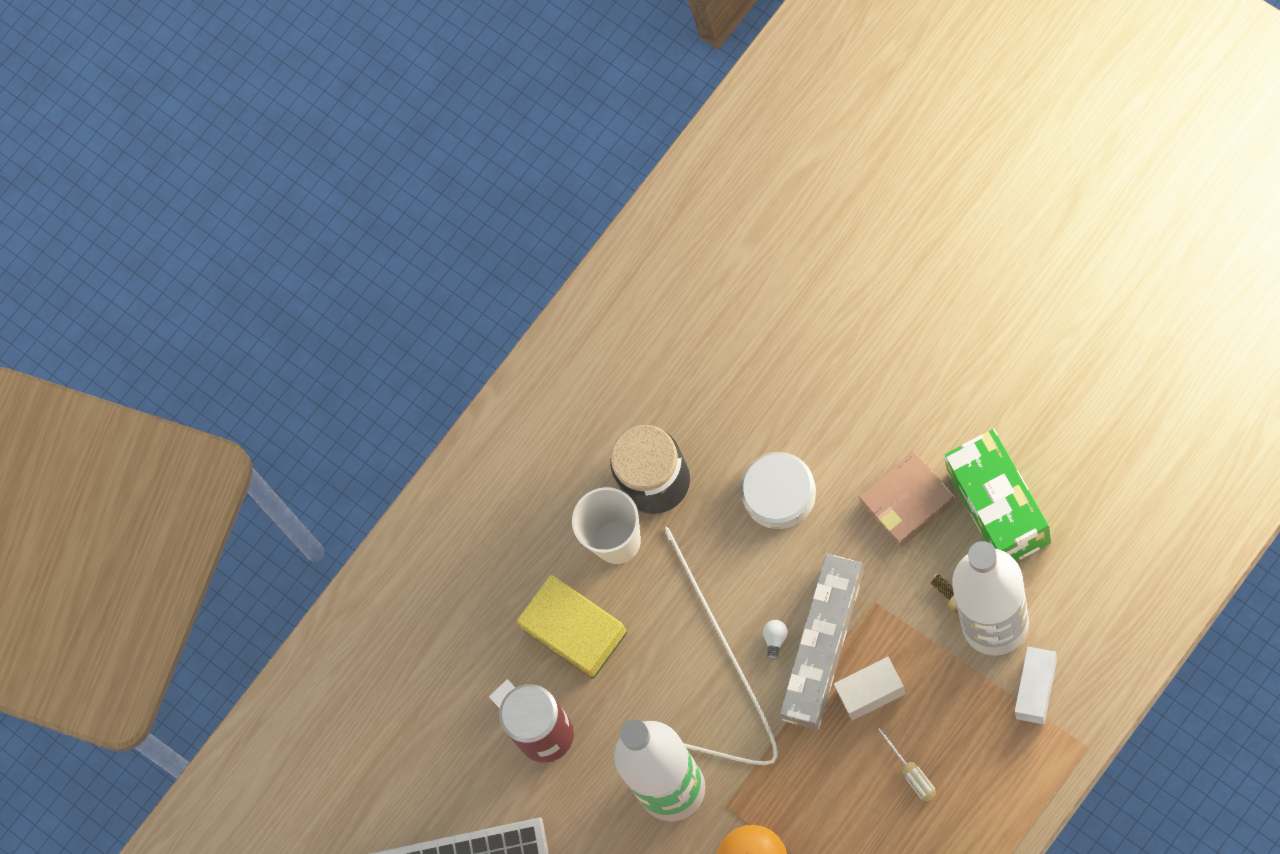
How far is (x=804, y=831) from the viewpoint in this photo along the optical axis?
152.84 inches

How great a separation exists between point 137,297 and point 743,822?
1.698 m

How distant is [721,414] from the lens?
4040 millimetres

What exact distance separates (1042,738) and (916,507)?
29.9 centimetres

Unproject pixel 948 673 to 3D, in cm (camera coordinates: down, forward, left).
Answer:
(27.8, 391.1, -34.8)

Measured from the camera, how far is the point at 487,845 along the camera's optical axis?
3.917m

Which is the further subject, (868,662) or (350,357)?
(350,357)

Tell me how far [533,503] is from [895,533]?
0.428m

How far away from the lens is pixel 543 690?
12.629ft

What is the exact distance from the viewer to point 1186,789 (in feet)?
15.645

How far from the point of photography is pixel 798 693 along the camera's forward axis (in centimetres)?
389.0

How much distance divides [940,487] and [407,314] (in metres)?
1.392

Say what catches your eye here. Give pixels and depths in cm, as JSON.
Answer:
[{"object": "jar", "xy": [650, 468], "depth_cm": 392.4}, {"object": "bulb", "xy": [774, 637], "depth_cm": 392.8}]

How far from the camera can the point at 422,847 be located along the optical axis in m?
3.927

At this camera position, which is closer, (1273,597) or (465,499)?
(465,499)

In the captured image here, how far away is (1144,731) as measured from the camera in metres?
4.800

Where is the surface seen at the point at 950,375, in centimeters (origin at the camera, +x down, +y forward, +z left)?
(-6.0, 401.5, -36.0)
